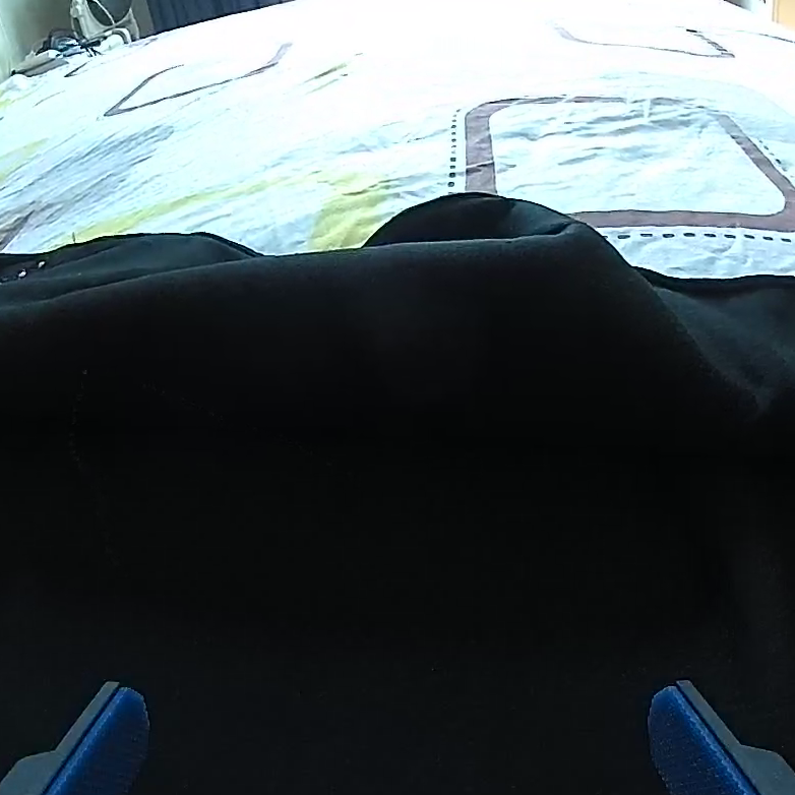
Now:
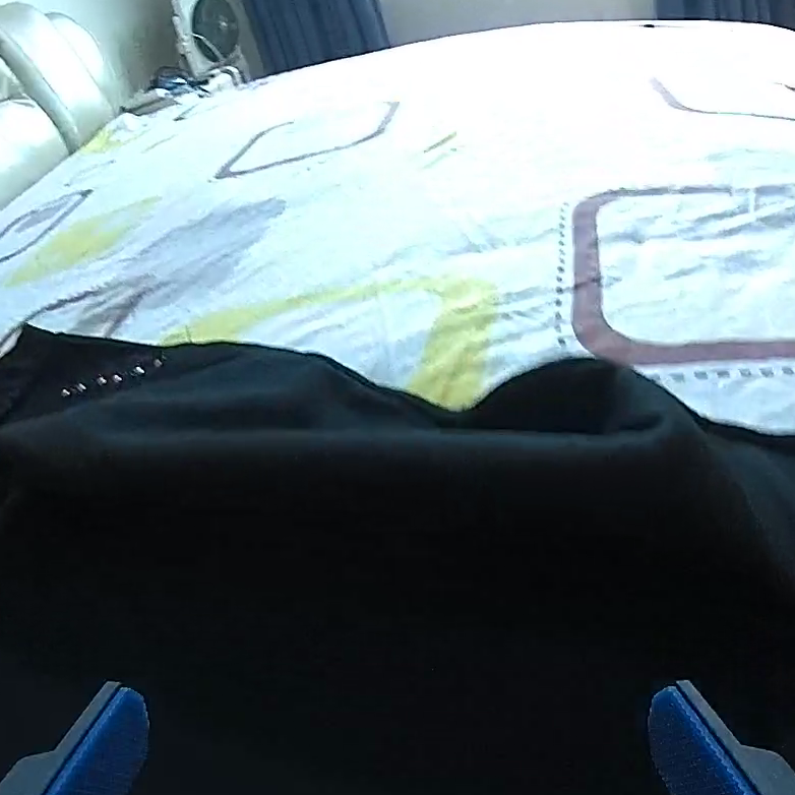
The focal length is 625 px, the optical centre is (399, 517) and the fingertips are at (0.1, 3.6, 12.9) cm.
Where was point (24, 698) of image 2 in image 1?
out of view
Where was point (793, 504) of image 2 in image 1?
[712, 318]
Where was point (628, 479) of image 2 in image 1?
[543, 286]
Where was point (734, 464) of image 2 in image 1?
[645, 279]
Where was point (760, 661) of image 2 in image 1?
[699, 478]
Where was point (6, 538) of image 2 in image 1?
out of view
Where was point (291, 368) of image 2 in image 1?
[177, 246]
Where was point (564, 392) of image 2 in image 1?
[459, 224]
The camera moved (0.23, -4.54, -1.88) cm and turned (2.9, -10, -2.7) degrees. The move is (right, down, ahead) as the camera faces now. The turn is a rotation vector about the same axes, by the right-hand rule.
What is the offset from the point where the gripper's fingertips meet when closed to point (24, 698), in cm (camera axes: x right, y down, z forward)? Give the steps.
In image 1: out of view, so can't triangulate
Depth ≈ 22.7 cm
Right of the camera ≈ -16.2 cm
Down from the camera ≈ 7.9 cm
From the fingertips = (right, down, depth) − fingertips = (-16.2, 7.9, 22.7) − (0.1, 3.6, 12.9) = (-16.3, 4.3, 9.8) cm
Between the fingers? no
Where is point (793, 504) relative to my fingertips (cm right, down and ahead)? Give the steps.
In image 1: (712, 318)
Lens distortion: too large to triangulate
Depth ≈ 17.5 cm
Right of the camera ≈ 12.9 cm
Down from the camera ≈ -0.4 cm
From the fingertips = (right, down, depth) − fingertips = (12.9, -0.4, 17.5) − (0.1, 3.6, 12.9) = (12.8, -4.0, 4.6) cm
Between the fingers? no
